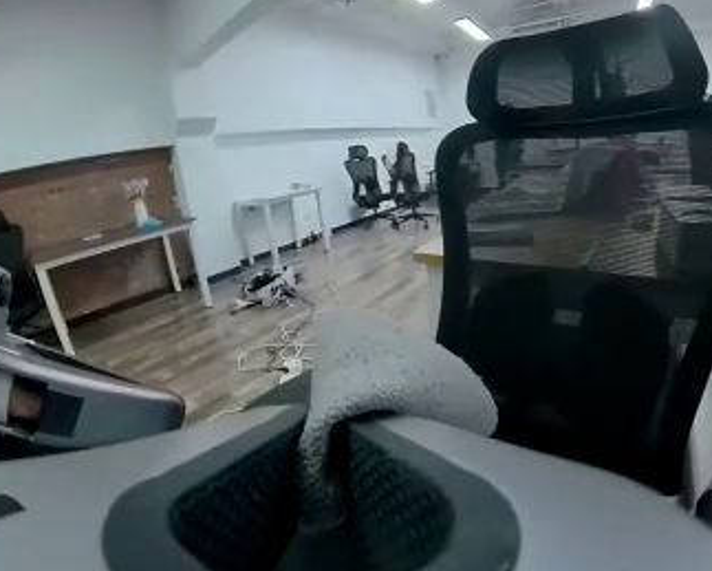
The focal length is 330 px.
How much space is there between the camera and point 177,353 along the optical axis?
1918 millimetres

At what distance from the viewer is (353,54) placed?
417.3 centimetres

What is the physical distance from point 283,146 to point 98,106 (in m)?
2.07

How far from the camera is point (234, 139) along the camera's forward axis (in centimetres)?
313.7

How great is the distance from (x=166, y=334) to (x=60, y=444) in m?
2.43

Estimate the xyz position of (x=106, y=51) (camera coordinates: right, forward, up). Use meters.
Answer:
(-2.117, 1.963, 1.961)

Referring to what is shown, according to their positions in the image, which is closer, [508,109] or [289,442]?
[289,442]

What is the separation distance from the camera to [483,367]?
0.57m

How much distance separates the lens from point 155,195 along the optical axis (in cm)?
270.6

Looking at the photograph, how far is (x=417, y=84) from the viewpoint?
5523 mm

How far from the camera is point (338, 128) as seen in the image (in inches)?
169.12

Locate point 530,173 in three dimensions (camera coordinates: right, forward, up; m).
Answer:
(0.280, 0.483, 0.171)

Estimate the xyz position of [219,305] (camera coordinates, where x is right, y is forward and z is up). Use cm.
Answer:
(-111.9, 261.2, -18.1)

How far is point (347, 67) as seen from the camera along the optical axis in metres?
4.11

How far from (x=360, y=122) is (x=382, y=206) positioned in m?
1.33

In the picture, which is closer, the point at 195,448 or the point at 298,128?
the point at 195,448

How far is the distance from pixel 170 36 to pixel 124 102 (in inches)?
30.82

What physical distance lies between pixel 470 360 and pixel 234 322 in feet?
6.55

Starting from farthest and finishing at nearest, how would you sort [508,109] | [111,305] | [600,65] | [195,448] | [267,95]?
[267,95]
[111,305]
[508,109]
[600,65]
[195,448]

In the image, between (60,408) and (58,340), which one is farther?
(58,340)

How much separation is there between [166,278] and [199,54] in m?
2.11

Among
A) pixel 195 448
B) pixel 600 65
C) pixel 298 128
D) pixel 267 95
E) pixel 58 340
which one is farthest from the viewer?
pixel 298 128

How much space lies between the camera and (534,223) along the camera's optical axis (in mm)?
488
